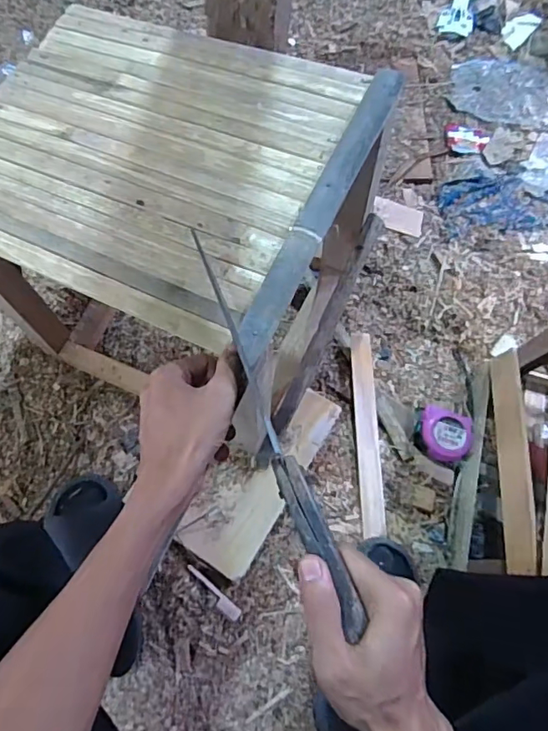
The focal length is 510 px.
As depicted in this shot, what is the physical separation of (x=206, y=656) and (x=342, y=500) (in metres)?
0.28

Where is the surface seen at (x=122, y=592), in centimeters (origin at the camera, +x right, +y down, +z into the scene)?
(-9.1, 13.4, 28.9)

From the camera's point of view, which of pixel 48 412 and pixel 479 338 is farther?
pixel 479 338

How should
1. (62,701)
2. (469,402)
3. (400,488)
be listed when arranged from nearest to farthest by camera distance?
(62,701) < (400,488) < (469,402)

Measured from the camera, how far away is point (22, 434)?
2.320 ft

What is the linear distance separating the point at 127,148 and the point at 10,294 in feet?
0.79

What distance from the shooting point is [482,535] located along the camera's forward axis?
764 mm

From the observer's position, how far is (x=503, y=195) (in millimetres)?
990

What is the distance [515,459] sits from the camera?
2.315ft

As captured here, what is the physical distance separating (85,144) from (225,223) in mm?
176

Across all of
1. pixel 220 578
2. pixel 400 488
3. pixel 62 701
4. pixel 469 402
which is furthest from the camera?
pixel 469 402

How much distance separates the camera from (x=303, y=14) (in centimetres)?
111.0

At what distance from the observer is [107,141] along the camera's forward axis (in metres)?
0.49

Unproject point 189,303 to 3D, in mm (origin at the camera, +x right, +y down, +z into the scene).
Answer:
(-74, -52, 421)

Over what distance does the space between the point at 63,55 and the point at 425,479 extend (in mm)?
731

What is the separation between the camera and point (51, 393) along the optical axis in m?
0.74

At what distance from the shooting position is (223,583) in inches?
26.94

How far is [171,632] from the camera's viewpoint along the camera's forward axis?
0.67 meters

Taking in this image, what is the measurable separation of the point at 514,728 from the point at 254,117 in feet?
1.75

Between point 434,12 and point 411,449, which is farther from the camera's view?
point 434,12

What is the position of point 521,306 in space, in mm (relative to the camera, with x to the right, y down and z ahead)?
(408, -99, 932)

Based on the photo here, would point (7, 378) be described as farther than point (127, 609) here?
Yes

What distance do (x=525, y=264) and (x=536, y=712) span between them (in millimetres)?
767
